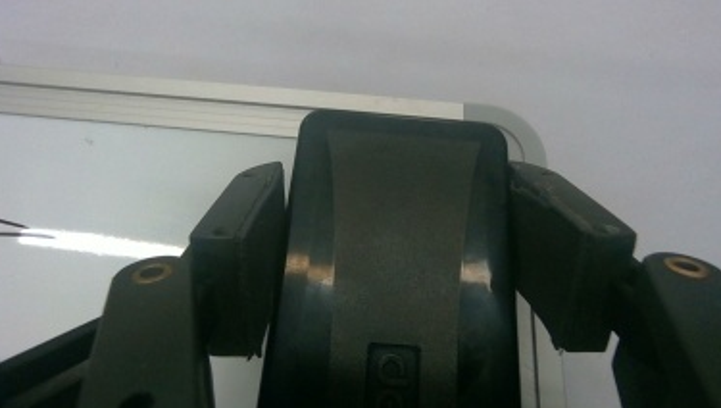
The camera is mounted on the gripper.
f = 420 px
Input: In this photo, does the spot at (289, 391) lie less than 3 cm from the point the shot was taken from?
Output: No
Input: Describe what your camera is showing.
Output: A dark, block-like object sits between two black gripper fingers, in front of the corner of a framed whiteboard on a pale wall.
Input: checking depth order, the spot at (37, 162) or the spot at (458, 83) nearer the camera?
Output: The spot at (37, 162)
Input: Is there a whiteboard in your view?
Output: Yes, part of a whiteboard is visible.
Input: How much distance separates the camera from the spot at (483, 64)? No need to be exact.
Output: 16 cm
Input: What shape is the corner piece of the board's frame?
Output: The corner piece is rounded.
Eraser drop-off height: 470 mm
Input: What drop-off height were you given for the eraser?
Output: The drop-off height given is 470 mm.
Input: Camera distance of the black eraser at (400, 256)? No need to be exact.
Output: 8 cm
